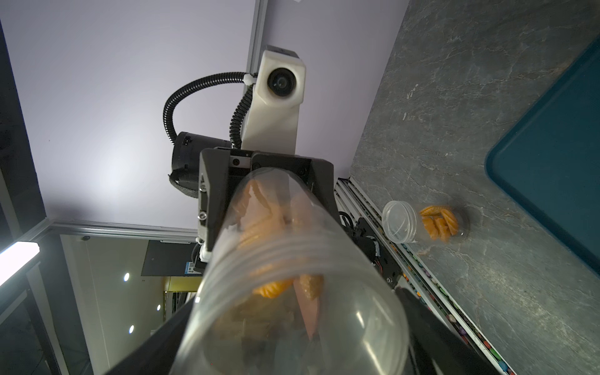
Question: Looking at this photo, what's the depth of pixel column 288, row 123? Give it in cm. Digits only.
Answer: 17.7

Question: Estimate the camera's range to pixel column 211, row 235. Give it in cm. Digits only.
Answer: 14.4

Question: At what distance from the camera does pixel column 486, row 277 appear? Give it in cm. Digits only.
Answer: 31.5

